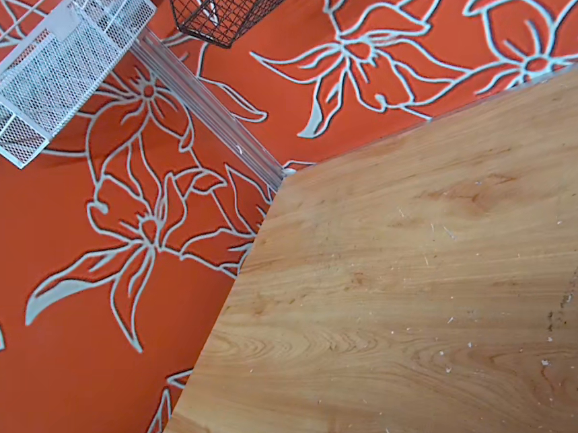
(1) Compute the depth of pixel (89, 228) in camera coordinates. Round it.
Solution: 27 in.
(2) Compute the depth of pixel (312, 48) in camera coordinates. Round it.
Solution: 27 in.
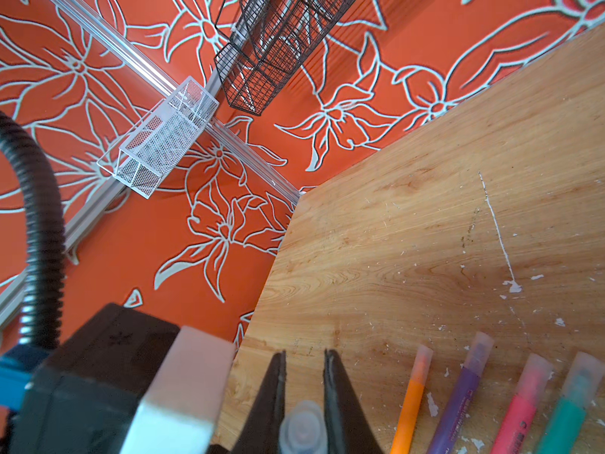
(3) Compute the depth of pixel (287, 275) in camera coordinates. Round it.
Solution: 25 in.
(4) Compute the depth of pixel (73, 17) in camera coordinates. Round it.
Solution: 24 in.
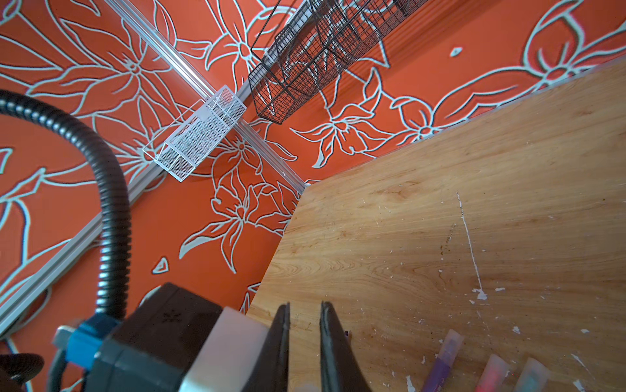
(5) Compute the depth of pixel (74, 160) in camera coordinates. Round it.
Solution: 20 in.
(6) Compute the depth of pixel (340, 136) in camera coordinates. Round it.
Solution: 27 in.
